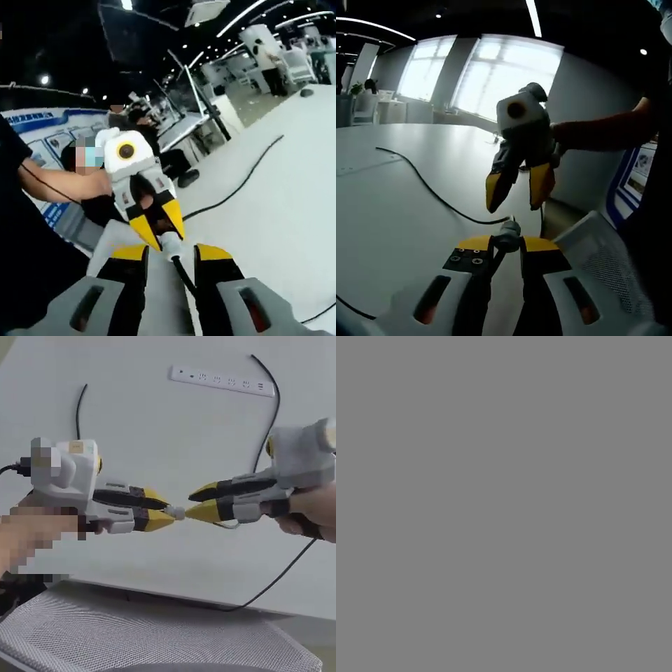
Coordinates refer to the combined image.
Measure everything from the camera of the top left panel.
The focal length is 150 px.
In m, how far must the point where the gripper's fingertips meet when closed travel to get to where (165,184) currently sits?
0.102

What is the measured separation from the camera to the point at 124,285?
5.1cm

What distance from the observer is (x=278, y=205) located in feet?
0.812

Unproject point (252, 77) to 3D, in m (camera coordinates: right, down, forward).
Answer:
(2.267, -2.441, 2.922)

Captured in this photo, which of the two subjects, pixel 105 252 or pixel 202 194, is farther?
pixel 202 194

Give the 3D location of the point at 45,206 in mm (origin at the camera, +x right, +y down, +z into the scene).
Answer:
(-1173, 361, 1026)

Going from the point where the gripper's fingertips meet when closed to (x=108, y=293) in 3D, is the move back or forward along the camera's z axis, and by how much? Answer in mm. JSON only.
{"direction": "back", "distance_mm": 80}

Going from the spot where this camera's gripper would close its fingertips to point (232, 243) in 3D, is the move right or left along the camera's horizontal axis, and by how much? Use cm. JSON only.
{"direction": "right", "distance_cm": 13.2}

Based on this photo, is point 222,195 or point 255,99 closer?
point 222,195

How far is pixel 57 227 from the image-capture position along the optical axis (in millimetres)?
1012

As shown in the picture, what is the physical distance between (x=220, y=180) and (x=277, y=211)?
236mm

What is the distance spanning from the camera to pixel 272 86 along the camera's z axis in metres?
2.412

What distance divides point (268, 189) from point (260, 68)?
377.7 cm

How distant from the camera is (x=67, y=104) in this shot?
2352 millimetres

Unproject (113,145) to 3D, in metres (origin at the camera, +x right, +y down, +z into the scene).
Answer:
(-0.077, -0.033, 0.200)

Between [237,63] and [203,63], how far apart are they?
1.131 m

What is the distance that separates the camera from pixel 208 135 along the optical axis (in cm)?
280.4

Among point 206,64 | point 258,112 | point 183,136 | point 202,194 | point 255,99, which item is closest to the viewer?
point 202,194

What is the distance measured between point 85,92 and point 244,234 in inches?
167.64

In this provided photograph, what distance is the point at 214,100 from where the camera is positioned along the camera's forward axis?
5.745ft

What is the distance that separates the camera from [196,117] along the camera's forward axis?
0.686 meters

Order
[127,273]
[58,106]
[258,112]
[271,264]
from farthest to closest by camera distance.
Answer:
[258,112] > [58,106] > [271,264] > [127,273]

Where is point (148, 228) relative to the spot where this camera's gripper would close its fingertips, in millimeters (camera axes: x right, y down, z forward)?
(-27, 9, 51)

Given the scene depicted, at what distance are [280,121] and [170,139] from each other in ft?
1.691

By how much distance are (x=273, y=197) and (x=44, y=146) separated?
2168 millimetres

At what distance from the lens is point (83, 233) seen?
123.8 cm

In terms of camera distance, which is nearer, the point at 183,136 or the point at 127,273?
the point at 127,273
